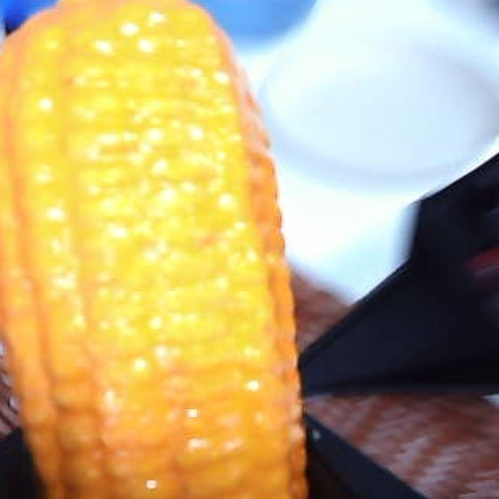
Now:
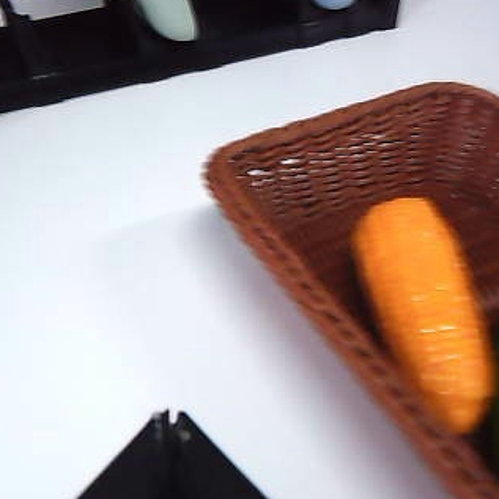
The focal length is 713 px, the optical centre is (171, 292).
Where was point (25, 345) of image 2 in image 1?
out of view
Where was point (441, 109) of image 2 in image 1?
hidden
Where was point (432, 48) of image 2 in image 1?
hidden
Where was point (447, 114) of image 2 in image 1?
hidden
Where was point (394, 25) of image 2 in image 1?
hidden
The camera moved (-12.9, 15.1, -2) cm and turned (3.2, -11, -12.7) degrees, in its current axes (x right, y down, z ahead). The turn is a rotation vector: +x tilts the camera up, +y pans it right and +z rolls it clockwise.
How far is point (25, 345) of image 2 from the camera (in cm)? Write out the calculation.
Match in image 1: out of view, so can't triangulate
Estimated depth ≈ 40.1 cm
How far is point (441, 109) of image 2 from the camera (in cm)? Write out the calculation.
Match in image 1: hidden, so can't triangulate
Estimated depth ≈ 44.4 cm
